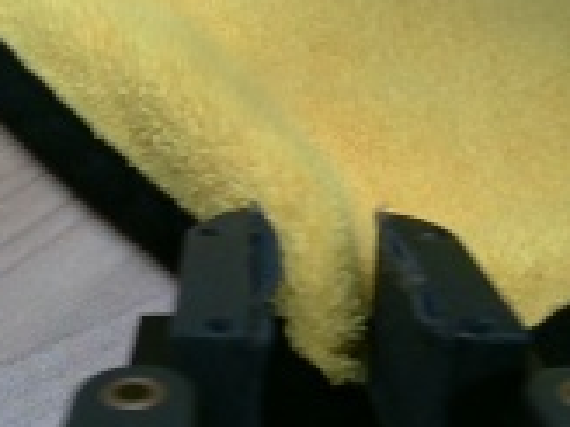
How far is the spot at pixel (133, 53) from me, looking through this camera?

11.2 cm.

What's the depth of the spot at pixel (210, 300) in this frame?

7.6 cm.

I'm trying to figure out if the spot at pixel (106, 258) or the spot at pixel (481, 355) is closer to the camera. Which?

The spot at pixel (481, 355).

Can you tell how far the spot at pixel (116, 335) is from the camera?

11.1 cm.

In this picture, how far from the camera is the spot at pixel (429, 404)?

7.5 cm.

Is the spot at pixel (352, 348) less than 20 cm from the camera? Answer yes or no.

Yes.

